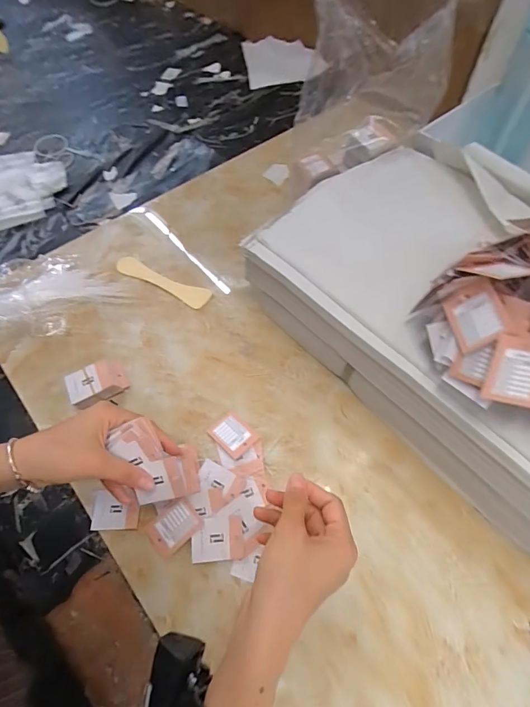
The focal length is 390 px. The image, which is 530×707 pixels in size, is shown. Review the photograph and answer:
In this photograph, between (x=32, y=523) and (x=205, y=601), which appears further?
(x=32, y=523)

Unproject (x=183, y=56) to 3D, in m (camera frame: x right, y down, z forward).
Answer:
(-0.220, -0.800, 1.042)

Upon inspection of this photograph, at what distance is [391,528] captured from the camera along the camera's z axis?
15.33 inches

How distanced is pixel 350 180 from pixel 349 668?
510mm

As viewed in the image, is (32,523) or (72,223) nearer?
(32,523)

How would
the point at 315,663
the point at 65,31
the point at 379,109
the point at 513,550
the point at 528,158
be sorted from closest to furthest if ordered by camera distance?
the point at 315,663 < the point at 513,550 < the point at 379,109 < the point at 528,158 < the point at 65,31

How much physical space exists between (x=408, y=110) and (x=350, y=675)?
0.622 m

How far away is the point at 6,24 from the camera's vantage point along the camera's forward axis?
120.8cm

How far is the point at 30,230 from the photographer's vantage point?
63.3 cm

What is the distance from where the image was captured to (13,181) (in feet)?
2.172

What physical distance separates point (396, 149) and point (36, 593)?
657 millimetres

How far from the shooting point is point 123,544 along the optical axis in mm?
383

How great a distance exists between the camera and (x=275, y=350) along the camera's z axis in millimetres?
498

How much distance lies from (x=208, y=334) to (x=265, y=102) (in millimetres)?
587

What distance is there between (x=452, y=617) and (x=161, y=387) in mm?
375

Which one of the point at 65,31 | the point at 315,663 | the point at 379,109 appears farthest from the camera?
the point at 65,31

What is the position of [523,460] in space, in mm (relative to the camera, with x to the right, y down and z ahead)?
(214, 89, 321)

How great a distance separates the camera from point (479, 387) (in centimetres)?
30.2

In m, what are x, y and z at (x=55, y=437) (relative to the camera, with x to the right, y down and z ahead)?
(-0.178, 0.071, 0.330)

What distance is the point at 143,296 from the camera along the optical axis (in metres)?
0.544

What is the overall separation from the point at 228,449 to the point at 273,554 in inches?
6.29

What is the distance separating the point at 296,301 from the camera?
1.417 feet

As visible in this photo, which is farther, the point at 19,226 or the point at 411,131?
the point at 19,226
